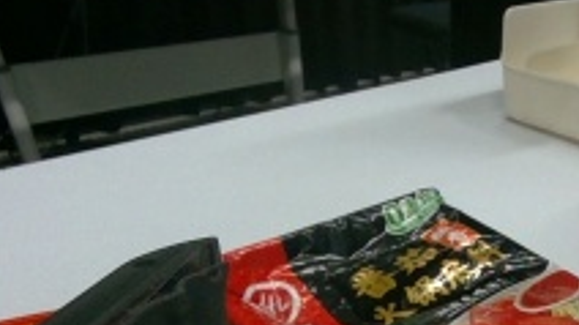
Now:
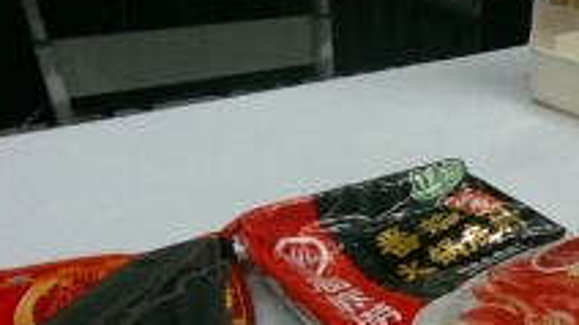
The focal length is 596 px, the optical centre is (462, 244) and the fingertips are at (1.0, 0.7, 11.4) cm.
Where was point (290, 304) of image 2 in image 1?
out of view
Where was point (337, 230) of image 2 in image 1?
[308, 273]
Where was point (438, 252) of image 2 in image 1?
[416, 292]
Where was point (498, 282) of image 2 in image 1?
out of view
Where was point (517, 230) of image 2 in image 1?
[498, 264]
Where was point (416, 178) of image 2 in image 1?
[390, 212]
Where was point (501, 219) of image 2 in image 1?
[480, 253]
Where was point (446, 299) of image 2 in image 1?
out of view
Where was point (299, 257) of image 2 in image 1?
[269, 304]
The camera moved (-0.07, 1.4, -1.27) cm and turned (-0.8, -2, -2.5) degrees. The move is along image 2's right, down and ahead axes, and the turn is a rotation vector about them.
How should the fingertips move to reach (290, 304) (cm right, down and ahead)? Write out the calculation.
Same point in image 1: out of view, so can't triangulate
Estimated depth ≈ 25.5 cm
Right of the camera = (x − centre x) × depth ÷ focal length = (290 − 462) × 25.5 ÷ 596 = -7.4 cm
Down from the camera = (y − centre y) × depth ÷ focal length = (304 − 244) × 25.5 ÷ 596 = 2.6 cm
From the fingertips = (right, down, depth) − fingertips = (-7.4, 2.6, 25.5) − (1.0, 0.7, 11.4) = (-8.4, 1.9, 14.1) cm
Would the fingertips close on that exact spot? no
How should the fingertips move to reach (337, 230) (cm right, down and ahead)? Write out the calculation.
Same point in image 1: (308, 273)
Lens distortion: small
Without the rotation = (308, 273) rotated by (0.8, 2, 2.5) degrees = (329, 258)
Parallax in y = 258 − 230 = 28 px
Pixels from centre = 258 − 244 = 14 px
Depth = (focal length × move down − pixels from centre × move ahead) ÷ parallax = (596 × 1.4 − 14 × (-1.27)) ÷ 28 = (834.4 − (-17.78)) ÷ 28 = 852.18 ÷ 28 = 30.4 cm
Right of the camera = (x − centre x) × depth ÷ focal length = (337 − 462) × 30.4 ÷ 596 = -6.4 cm
Down from the camera = (y − centre y) × depth ÷ focal length = (230 − 244) × 30.4 ÷ 596 = -0.7 cm
From the fingertips = (right, down, depth) − fingertips = (-6.4, -0.7, 30.4) − (1.0, 0.7, 11.4) = (-7.4, -1.4, 19.0) cm
Would the fingertips close on that exact spot? no
